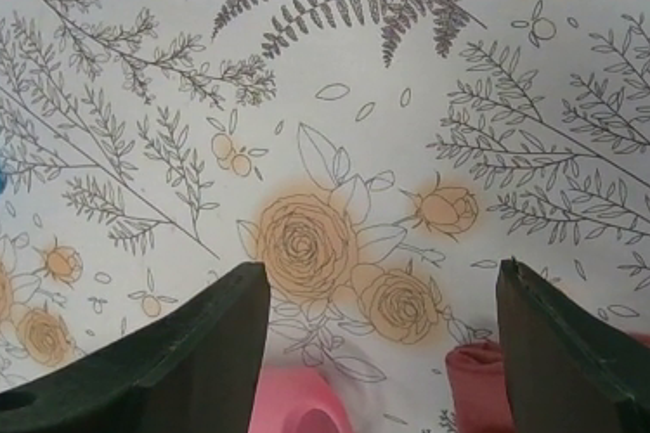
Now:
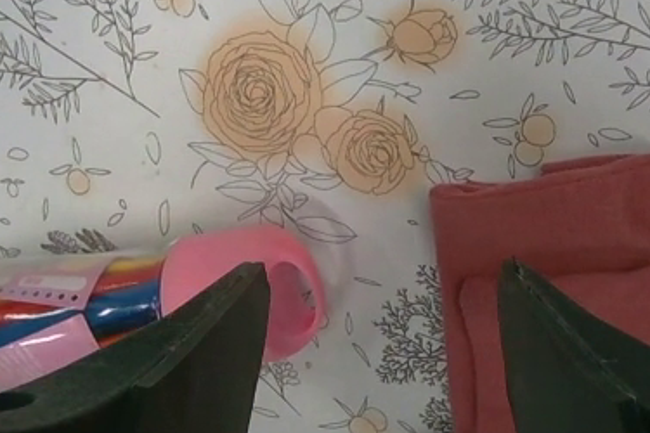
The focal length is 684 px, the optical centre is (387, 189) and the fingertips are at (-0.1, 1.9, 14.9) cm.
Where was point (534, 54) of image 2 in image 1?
[548, 233]
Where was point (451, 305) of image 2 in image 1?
out of view
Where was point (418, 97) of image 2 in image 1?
[443, 262]
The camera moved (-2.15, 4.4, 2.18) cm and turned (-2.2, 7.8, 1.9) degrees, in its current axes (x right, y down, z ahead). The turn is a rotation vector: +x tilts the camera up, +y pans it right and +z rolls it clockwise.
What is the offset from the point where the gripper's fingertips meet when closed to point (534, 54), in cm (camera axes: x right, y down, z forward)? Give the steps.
In image 1: (548, 233)
Lens distortion: small
With the camera's turn undone = (548, 233) rotated by (2.2, -7.8, -1.9) degrees = (453, 202)
Parallax in y = 202 - 54 = 148 px
Pixels from centre = 202 - 189 = 13 px
Depth = (focal length · move down - pixels from centre · move ahead) / parallax = (684 · 4.4 - 13 · 2.18) / 148 = (3009.6 - 28.34) / 148 = 2981.26 / 148 = 20.1 cm
Right of the camera = (x - centre x) · depth / focal length = (534 - 387) · 20.1 / 684 = 4.3 cm
Down from the camera = (y - centre y) · depth / focal length = (54 - 189) · 20.1 / 684 = -4.0 cm
From the fingertips = (right, down, depth) - fingertips = (4.3, -4.0, 20.1) - (-0.1, 1.9, 14.9) = (4.4, -5.9, 5.2) cm
Would closing now pinch that exact spot? no
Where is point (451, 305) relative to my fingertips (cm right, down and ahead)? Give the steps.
In image 1: out of view, so can't triangulate
Estimated depth ≈ 21.1 cm
Right of the camera = (x - centre x) · depth / focal length = (451 - 387) · 21.1 / 684 = 2.0 cm
Down from the camera = (y - centre y) · depth / focal length = (305 - 189) · 21.1 / 684 = 3.6 cm
From the fingertips = (right, down, depth) - fingertips = (2.0, 3.6, 21.1) - (-0.1, 1.9, 14.9) = (2.1, 1.7, 6.2) cm
Would closing now pinch that exact spot? no
